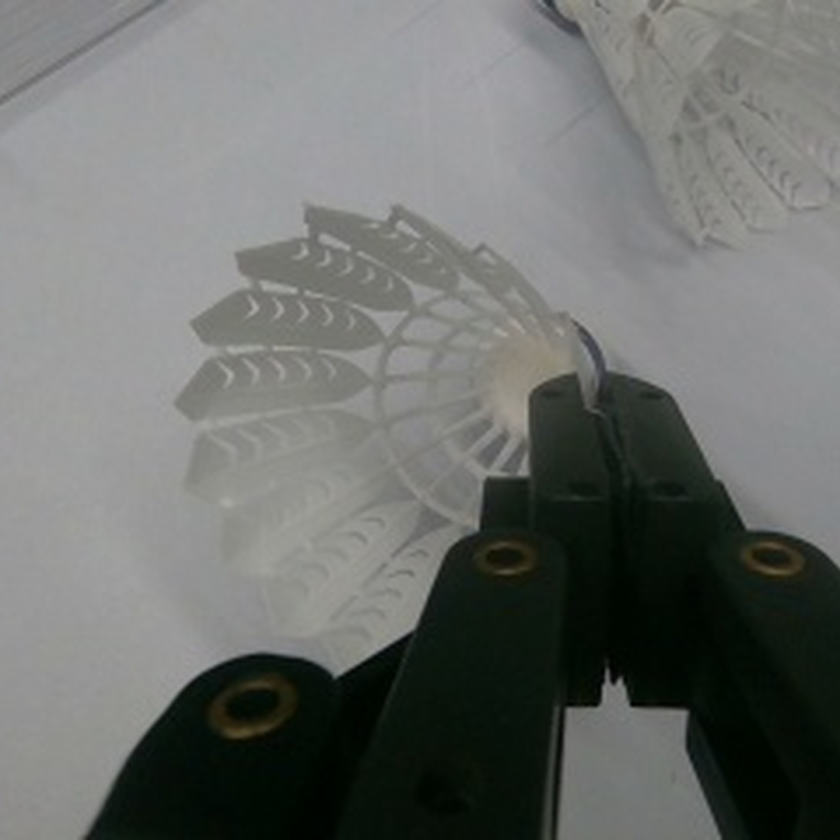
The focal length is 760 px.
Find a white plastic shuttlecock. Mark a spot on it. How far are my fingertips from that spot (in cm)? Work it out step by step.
Where the fingertips would meet: pixel (593, 478), depth ≈ 11.2 cm
White plastic shuttlecock: pixel (358, 411), depth ≈ 15.0 cm
Forward = object depth − fingertip depth = 15.0 − 11.2 = 3.8 cm
Right of the fingertips ≈ -4.3 cm
Down from the fingertips ≈ -1.0 cm
Distance = √(forward² + right² + down²) = √(3.8² + (-4.3)² + (-1.0)²) = 5.8 cm
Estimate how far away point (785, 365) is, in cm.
16.7
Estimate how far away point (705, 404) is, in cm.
16.3
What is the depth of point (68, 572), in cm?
15.4
